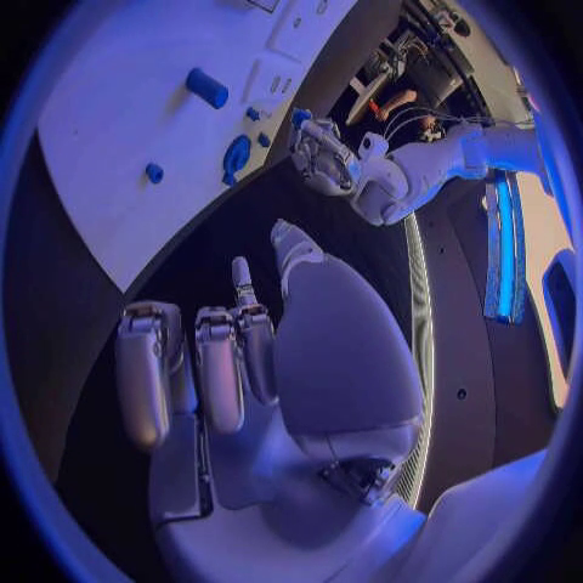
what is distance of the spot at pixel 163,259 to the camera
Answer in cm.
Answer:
The spot at pixel 163,259 sits about 25.2 centimeters away.
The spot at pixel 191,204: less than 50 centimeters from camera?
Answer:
Yes
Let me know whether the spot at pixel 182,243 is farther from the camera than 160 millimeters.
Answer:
Yes
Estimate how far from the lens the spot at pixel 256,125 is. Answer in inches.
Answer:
9.1 inches or so.
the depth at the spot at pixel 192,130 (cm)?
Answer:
It's roughly 12.5 centimeters from the lens.
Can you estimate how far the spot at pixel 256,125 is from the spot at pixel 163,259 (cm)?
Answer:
It comes to 25.8 centimeters.
